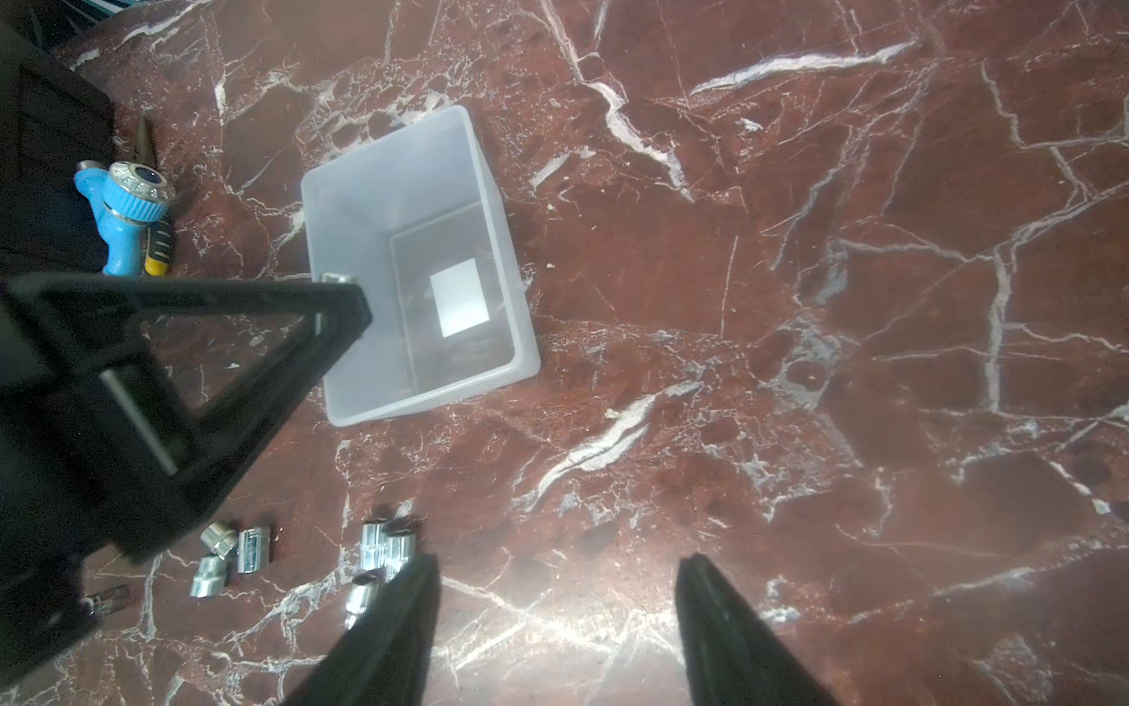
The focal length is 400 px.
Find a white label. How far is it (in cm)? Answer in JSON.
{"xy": [456, 285], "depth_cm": 28.3}
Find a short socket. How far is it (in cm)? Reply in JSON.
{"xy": [209, 577], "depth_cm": 27.5}
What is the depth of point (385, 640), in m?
0.068
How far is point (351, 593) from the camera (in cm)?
24.9
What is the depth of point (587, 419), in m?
0.250
